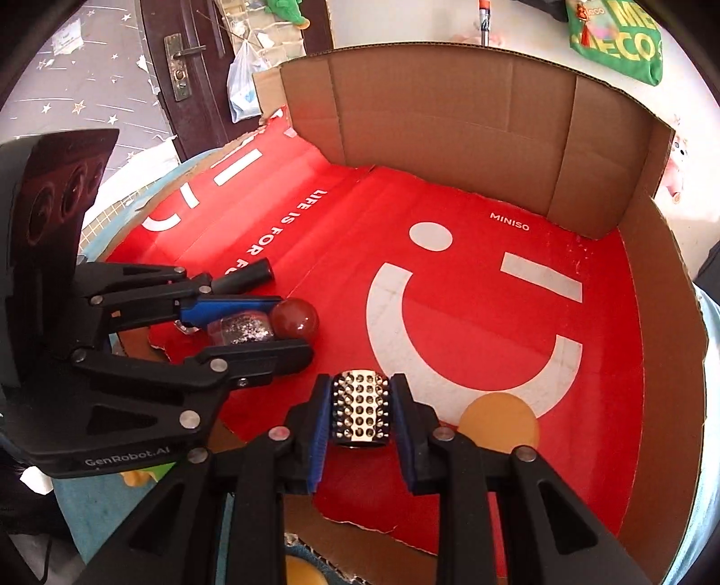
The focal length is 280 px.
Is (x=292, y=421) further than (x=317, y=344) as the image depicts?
No

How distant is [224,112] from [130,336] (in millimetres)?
942

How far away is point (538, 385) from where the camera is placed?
118mm

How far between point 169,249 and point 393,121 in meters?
0.23

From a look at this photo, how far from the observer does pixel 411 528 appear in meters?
0.09

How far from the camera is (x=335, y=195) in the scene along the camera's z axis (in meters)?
0.23

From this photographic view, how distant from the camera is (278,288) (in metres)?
0.17

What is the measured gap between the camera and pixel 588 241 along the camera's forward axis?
172mm

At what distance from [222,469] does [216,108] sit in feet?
3.39

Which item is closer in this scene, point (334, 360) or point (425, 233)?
point (334, 360)

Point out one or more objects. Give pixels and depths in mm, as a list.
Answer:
- studded silver cylinder (360,410): 103 mm

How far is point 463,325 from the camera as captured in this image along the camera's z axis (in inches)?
5.74

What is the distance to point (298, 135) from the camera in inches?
10.41

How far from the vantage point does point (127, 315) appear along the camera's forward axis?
10.0 centimetres

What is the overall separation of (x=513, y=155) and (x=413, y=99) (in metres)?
0.10

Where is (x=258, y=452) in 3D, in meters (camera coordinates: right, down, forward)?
(-0.029, 0.040, 0.067)

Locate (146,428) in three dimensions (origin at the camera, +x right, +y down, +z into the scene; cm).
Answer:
(-6.5, 3.5, 5.9)

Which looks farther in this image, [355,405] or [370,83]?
[370,83]
